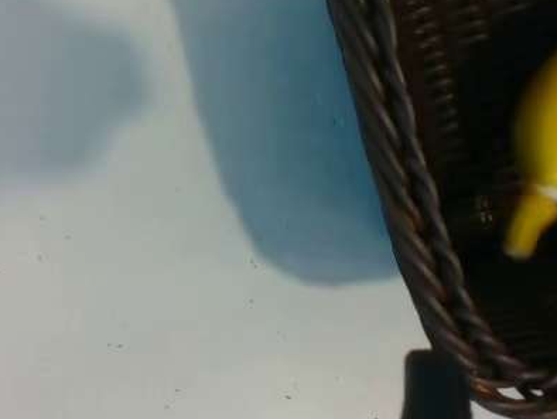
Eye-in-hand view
Which of the spot at (94, 155) and the basket at pixel (389, 116) is at the greater distance from the camera?
Options: the basket at pixel (389, 116) | the spot at (94, 155)
the spot at (94, 155)
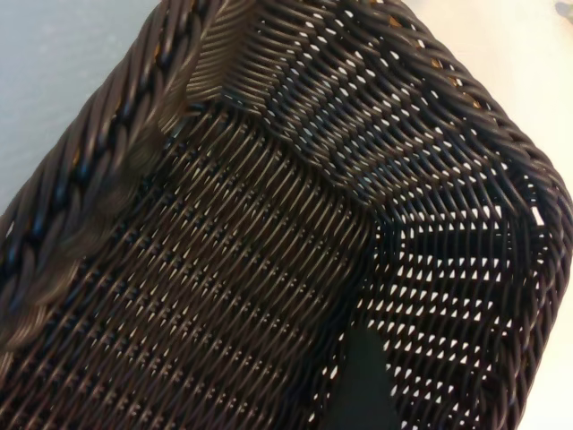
Which of the spot at (32, 378) and the basket at pixel (269, 179) is at the greater distance from the camera?
Options: the basket at pixel (269, 179) | the spot at (32, 378)
the basket at pixel (269, 179)
